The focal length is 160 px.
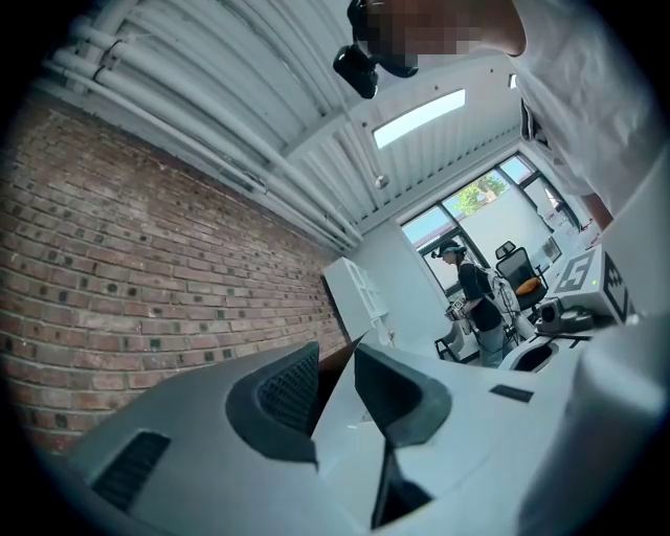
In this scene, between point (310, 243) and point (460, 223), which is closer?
point (310, 243)

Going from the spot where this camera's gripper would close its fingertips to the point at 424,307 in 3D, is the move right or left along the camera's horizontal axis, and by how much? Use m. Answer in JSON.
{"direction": "right", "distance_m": 1.309}

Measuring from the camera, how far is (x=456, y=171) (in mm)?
2134

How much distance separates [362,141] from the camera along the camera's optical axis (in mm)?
1498

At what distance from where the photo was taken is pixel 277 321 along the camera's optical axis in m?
0.854

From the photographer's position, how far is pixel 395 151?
172.3 centimetres

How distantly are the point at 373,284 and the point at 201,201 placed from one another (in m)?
2.113

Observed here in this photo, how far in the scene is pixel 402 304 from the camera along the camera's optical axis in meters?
2.287

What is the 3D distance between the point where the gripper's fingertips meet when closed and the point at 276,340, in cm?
81.9

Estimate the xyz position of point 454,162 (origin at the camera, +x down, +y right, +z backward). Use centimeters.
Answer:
(-190.2, 216.2, -215.6)

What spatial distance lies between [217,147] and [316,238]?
5.029ft

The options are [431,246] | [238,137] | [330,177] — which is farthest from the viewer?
[431,246]

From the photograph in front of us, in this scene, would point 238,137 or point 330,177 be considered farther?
point 330,177

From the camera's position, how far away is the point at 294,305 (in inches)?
41.56

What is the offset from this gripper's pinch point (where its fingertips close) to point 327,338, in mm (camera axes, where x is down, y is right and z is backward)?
(496, -76, -1033)

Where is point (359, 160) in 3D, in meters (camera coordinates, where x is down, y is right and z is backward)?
(-1.321, 0.291, -1.730)

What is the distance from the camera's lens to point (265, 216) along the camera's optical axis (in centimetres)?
131.2

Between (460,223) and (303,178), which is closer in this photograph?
(303,178)

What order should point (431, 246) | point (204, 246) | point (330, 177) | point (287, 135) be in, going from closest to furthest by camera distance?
point (204, 246)
point (287, 135)
point (330, 177)
point (431, 246)

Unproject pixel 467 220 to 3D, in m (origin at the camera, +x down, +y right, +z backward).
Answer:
(-0.848, 2.383, -2.318)

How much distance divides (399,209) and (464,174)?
1.429 meters

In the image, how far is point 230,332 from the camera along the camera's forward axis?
589mm

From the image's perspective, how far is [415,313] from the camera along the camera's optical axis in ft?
7.116

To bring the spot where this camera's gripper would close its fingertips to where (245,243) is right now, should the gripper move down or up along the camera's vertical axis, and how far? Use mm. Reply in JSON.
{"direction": "up", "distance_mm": 208}

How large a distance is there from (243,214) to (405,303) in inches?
92.15

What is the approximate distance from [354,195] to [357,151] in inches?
27.94

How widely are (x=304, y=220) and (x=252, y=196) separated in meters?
0.615
